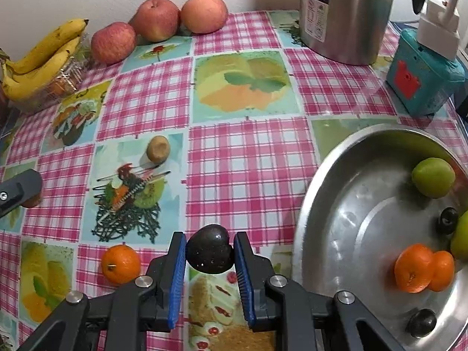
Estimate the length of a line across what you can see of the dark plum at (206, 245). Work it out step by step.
True size ~ 2.7 cm
Opposite edges: (202, 227), (214, 274)
Size in the image = sqrt((214 - 202)**2 + (274 - 227)**2) = 49 px
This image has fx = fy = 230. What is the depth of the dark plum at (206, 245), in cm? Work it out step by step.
Distance = focal length * true size / size in the image = 230 * 2.7 / 49 = 12.7 cm
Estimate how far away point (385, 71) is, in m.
0.222
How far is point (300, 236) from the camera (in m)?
0.147
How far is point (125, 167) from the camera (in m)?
0.243
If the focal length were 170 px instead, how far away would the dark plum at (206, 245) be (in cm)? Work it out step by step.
Distance = focal length * true size / size in the image = 170 * 2.7 / 49 = 9.4 cm
